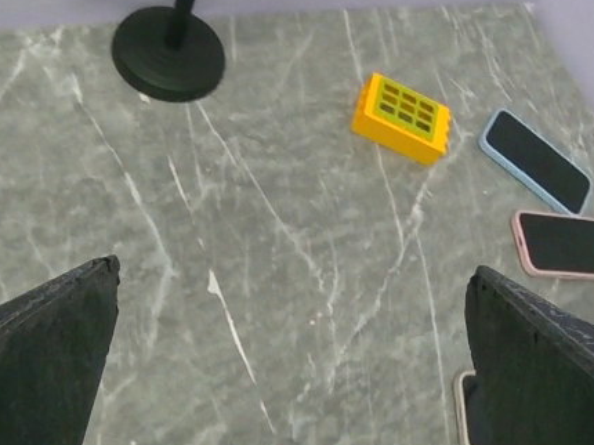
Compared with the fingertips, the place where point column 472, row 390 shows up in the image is lower.
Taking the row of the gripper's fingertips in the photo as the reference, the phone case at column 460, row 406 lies below it.
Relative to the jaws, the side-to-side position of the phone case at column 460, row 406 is 13.5 cm to the right.
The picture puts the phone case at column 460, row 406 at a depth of 53.2 cm.
